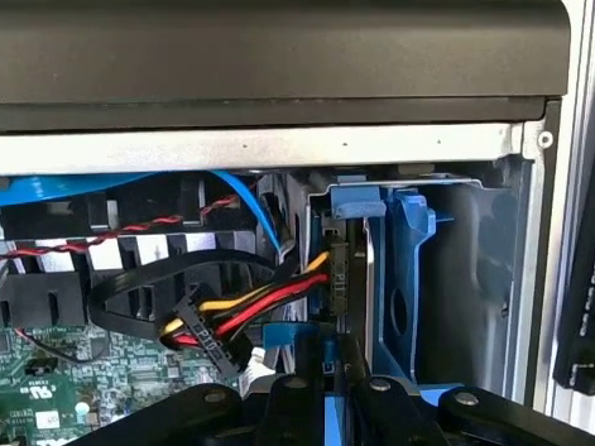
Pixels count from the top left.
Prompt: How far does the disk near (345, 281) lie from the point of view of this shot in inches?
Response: 6.6

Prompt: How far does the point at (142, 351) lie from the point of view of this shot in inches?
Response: 12.0

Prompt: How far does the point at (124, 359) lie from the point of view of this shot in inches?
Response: 12.0

